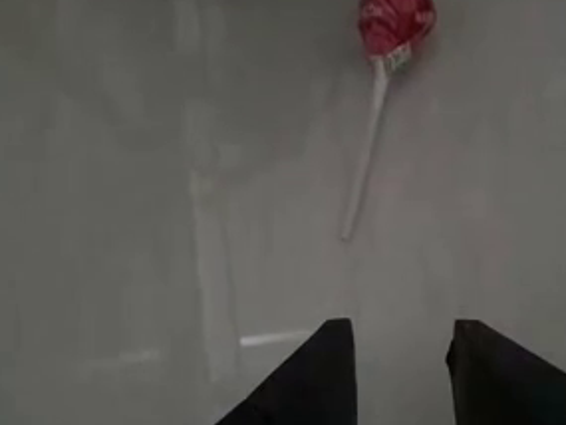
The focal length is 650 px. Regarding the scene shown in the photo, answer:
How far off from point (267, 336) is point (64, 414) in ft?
0.190

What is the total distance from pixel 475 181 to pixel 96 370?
11.3cm

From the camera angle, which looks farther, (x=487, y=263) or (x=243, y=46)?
(x=243, y=46)

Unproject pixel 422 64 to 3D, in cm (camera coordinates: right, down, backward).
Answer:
(4.0, -4.2, -18.2)

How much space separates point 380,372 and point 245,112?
82 mm

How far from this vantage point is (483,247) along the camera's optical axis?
165 millimetres

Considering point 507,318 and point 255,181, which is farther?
point 255,181

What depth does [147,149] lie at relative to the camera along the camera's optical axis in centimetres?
19.2

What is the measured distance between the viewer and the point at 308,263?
17.3 centimetres

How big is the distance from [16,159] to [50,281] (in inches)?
1.55

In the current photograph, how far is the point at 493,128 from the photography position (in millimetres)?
173

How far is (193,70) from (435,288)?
0.095 meters

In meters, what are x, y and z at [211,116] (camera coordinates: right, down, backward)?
(-0.020, -0.028, -0.191)

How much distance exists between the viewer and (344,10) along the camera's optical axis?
19.2 cm

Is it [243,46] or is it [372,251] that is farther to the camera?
[243,46]

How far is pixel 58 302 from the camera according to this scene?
185mm

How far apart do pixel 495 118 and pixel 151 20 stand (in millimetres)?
107

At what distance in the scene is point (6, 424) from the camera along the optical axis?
0.179m

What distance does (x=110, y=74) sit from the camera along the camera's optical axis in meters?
0.201

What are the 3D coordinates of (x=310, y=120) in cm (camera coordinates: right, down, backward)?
(0.8, -2.6, -18.4)

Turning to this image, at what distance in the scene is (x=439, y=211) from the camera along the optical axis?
17.0 cm
